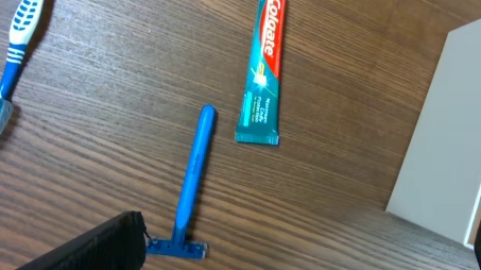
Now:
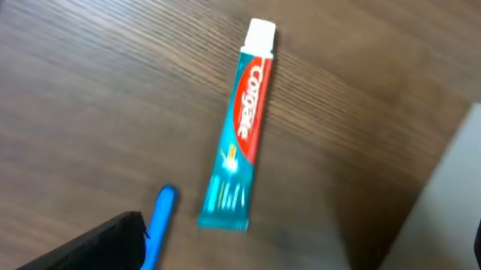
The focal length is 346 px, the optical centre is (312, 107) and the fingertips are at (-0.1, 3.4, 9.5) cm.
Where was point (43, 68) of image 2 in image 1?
[104, 11]
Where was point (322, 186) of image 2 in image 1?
[337, 105]
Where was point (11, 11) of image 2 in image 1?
out of view
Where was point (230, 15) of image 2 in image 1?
out of view
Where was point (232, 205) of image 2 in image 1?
[264, 119]
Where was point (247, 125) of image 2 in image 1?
[271, 44]
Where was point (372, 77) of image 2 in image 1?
[364, 14]
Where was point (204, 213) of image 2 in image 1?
[240, 128]
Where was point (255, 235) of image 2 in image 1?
[285, 152]
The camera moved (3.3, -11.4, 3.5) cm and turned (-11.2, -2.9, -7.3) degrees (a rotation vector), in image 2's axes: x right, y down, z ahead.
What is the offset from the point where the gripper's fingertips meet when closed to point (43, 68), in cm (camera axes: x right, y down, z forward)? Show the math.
Match in image 1: (104, 11)
Lens distortion: small
With the camera's turn undone = (104, 11) rotated by (11.2, 2.9, 7.3) degrees = (130, -90)
Shift in y = -90 − 68 = -158 px
Pixels from centre = -90 − 107 = -197 px
Depth = (focal length × move down − pixels from centre × move ahead) ÷ shift = (346 × (-11.4) − (-197) × 3.5) ÷ (-158) = (-3944.4 − (-689.5)) ÷ (-158) = -3254.9 ÷ (-158) = 20.6 cm
Right of the camera ≈ -16.3 cm
Down from the camera ≈ -2.4 cm
From the fingertips = (right, down, depth) − fingertips = (-16.3, -2.4, 20.6) − (-0.1, 3.4, 9.5) = (-16.2, -5.8, 11.1) cm
Between the fingers? no
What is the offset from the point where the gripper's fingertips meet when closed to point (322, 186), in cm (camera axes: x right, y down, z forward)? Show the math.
Match in image 1: (337, 105)
Lens distortion: small
With the camera's turn undone = (337, 105) rotated by (11.2, 2.9, 7.3) degrees = (360, 41)
Shift in y = 41 − 186 = -145 px
Pixels from centre = 41 − 107 = -66 px
Depth = (focal length × move down − pixels from centre × move ahead) ÷ shift = (346 × (-11.4) − (-66) × 3.5) ÷ (-145) = (-3944.4 − (-231)) ÷ (-145) = -3713.4 ÷ (-145) = 25.6 cm
Right of the camera = (x − centre x) × depth ÷ focal length = (322 − 312) × 25.6 ÷ 346 = 0.7 cm
Down from the camera = (y − centre y) × depth ÷ focal length = (186 − 107) × 25.6 ÷ 346 = 5.8 cm
From the fingertips = (right, down, depth) − fingertips = (0.7, 5.8, 25.6) − (-0.1, 3.4, 9.5) = (0.8, 2.4, 16.1) cm
Between the fingers? no
